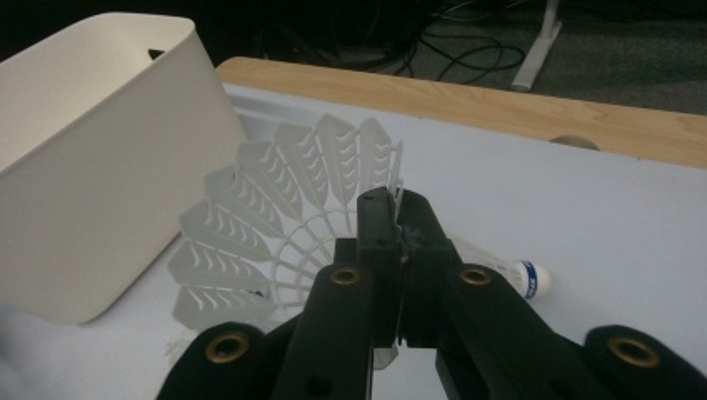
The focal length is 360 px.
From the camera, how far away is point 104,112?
0.833ft

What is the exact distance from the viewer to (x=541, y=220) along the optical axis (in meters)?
0.29

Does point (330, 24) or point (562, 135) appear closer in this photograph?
point (562, 135)

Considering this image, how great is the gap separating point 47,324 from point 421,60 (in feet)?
5.32

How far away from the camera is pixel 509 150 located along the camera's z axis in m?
0.35

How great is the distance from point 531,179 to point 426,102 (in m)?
0.18

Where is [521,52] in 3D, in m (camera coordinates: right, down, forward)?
(0.711, -0.622, 1.525)

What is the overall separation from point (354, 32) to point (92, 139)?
1.47m

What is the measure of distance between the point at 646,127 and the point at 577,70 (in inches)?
49.09

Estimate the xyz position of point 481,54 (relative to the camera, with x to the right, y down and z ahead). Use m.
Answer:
(0.560, -0.636, 1.579)

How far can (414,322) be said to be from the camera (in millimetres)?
79

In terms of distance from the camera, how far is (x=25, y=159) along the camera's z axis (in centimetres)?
22.4

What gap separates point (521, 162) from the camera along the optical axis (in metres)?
0.34

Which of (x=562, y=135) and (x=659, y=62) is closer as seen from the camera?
(x=562, y=135)

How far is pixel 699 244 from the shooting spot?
0.26 meters

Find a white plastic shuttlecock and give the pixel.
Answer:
[284, 242]

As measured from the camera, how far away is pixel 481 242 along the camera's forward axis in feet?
0.95
